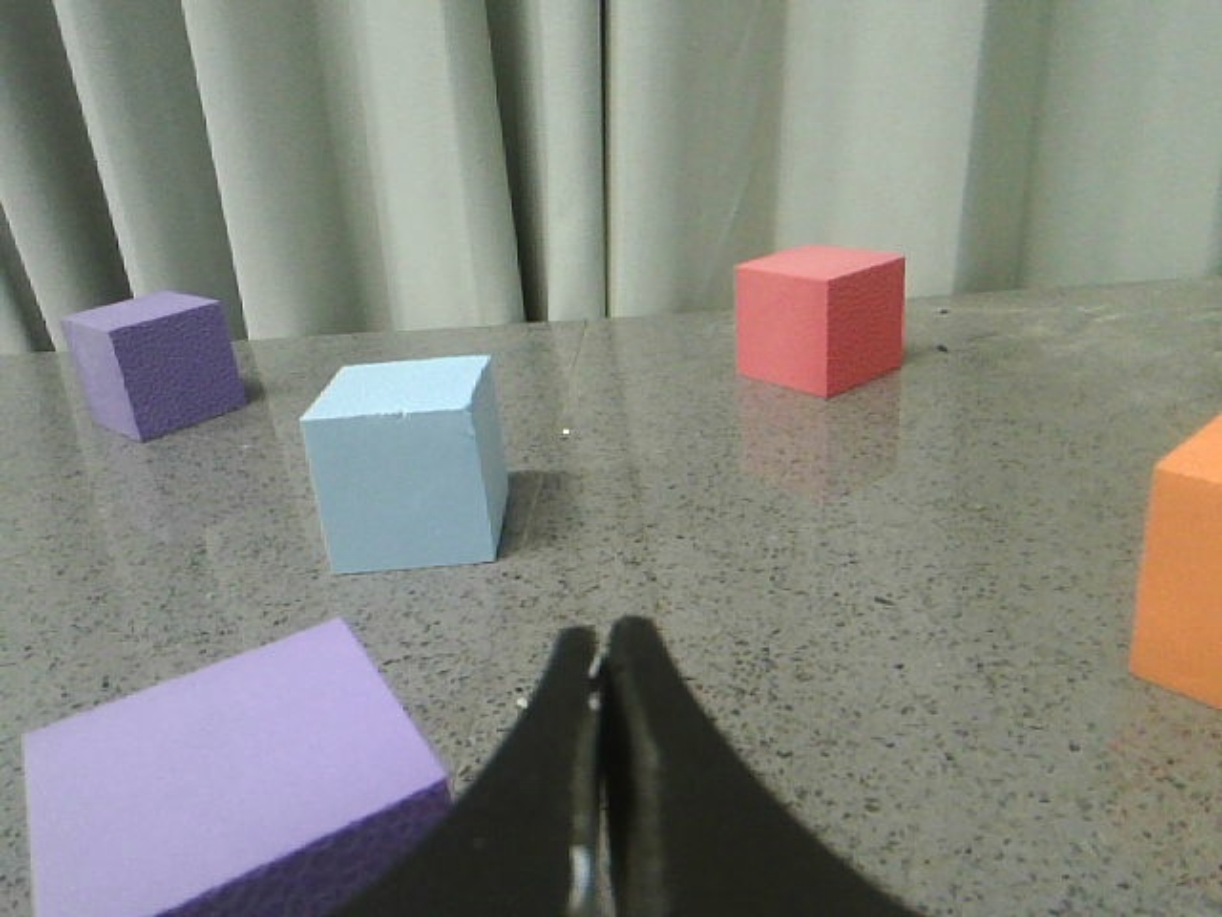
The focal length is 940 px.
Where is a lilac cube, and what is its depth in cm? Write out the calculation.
Location: (155, 362)
Edge pixels: (82, 386), (229, 337)
Apparent span = √((229 - 82)² + (386 - 337)²) = 155 px
Real span ≈ 8.0 cm
Depth = focal length · real span / apparent span = 940 · 8.0 / 155 = 48.5 cm
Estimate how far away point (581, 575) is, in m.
0.329
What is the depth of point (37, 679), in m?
0.298
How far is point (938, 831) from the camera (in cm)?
21.3
